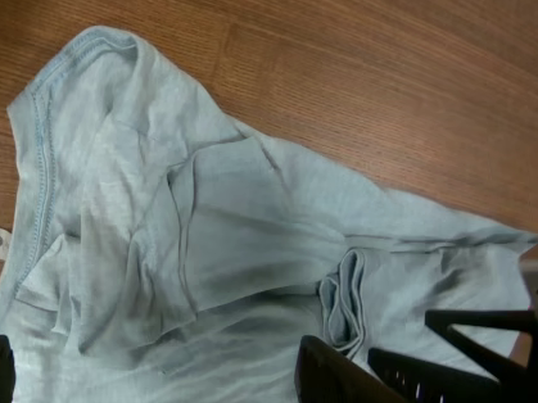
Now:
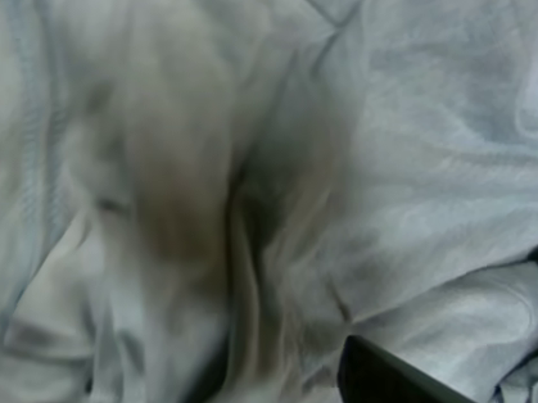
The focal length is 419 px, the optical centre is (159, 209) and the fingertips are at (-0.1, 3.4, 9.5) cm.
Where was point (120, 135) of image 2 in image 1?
[80, 204]
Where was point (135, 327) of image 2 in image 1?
[78, 295]
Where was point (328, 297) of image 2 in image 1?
[183, 294]
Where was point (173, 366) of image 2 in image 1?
[94, 312]
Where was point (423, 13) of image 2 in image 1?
[225, 158]
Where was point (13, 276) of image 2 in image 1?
[24, 265]
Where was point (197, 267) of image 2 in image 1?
[110, 265]
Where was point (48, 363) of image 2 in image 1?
[36, 308]
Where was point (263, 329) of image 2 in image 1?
[137, 298]
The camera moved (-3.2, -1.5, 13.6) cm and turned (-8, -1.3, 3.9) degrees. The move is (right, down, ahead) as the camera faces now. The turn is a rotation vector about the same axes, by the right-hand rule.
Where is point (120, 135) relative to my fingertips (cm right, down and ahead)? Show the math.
Same point in image 1: (80, 204)
Lens distortion: small
Corrected for the turn = (80, 204) rotated by (8, 1.3, -3.9) degrees = (87, 150)
Disparity in x = 87 - 120 = -33 px
Pixels from centre = 87 - 159 = -72 px
Depth = (focal length * move right - pixels from centre * move ahead) / disparity = (419 * (-3.2) - (-72) * 13.6) / (-33) = (-1340.8 - (-979.2)) / (-33) = -361.6 / (-33) = 11.0 cm
Right of the camera = (x - centre x) * depth / focal length = (120 - 159) * 11.0 / 419 = -1.0 cm
Down from the camera = (y - centre y) * depth / focal length = (135 - 209) * 11.0 / 419 = -1.9 cm
From the fingertips = (right, down, depth) - fingertips = (-1.0, -1.9, 11.0) - (-0.1, 3.4, 9.5) = (-0.9, -5.3, 1.5) cm
Would closing now pinch that exact spot? no
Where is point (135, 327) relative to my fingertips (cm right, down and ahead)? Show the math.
Same point in image 1: (78, 295)
Lens distortion: small
Corrected for the turn = (78, 295) rotated by (8, 1.3, -3.9) degrees = (93, 240)
Disparity in y = 240 - 327 = -87 px
Pixels from centre = 240 - 209 = 31 px
Depth = (focal length * move down - pixels from centre * move ahead) / disparity = (419 * (-1.5) - 31 * 13.6) / (-87) = (-628.5 - 421.6) / (-87) = -1050.1 / (-87) = 12.1 cm
Right of the camera = (x - centre x) * depth / focal length = (135 - 159) * 12.1 / 419 = -0.7 cm
Down from the camera = (y - centre y) * depth / focal length = (327 - 209) * 12.1 / 419 = 3.4 cm
From the fingertips = (right, down, depth) - fingertips = (-0.7, 3.4, 12.1) - (-0.1, 3.4, 9.5) = (-0.6, 0.0, 2.6) cm
Would closing now pinch that exact spot? no
